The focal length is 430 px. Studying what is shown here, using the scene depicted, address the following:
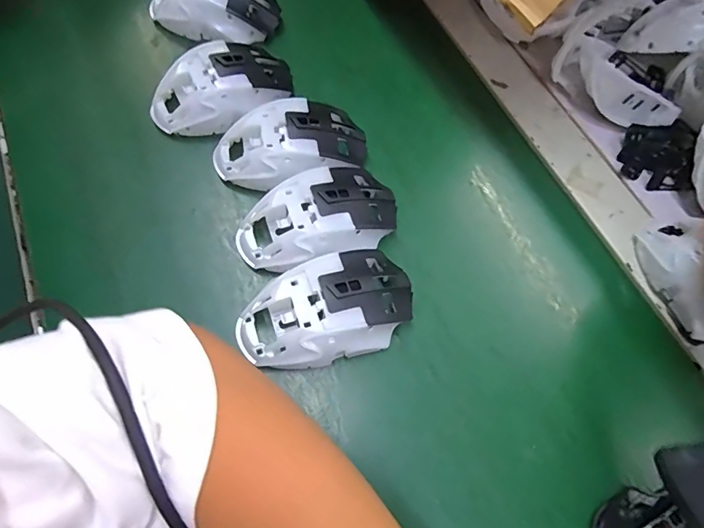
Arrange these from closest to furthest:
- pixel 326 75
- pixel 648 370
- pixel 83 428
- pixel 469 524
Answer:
1. pixel 83 428
2. pixel 469 524
3. pixel 648 370
4. pixel 326 75

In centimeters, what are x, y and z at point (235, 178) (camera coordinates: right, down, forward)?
(-8.7, -6.4, 32.1)

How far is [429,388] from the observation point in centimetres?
28.1

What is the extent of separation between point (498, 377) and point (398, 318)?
8.0 cm

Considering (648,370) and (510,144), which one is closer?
(648,370)

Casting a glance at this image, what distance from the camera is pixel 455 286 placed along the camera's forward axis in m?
0.317

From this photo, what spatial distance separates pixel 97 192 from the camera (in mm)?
359

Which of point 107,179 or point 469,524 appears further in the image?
point 107,179

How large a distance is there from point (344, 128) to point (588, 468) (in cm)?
28.8

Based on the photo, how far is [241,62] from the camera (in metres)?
0.335

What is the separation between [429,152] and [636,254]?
0.180 meters

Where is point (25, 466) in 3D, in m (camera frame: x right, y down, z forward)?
(-0.101, 0.062, 0.133)

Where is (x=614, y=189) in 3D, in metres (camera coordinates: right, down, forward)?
(0.220, -0.062, 0.360)

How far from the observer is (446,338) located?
0.296m

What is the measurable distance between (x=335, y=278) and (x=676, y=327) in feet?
0.820

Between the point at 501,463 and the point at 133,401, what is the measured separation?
0.706 ft

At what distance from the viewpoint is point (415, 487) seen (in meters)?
0.258

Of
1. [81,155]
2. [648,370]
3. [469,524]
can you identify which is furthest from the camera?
[81,155]

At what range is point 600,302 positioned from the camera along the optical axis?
0.333m

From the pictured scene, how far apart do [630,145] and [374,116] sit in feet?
0.715

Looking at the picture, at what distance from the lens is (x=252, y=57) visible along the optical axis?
0.346m

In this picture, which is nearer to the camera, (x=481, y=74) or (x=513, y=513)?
(x=513, y=513)

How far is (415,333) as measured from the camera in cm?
29.5
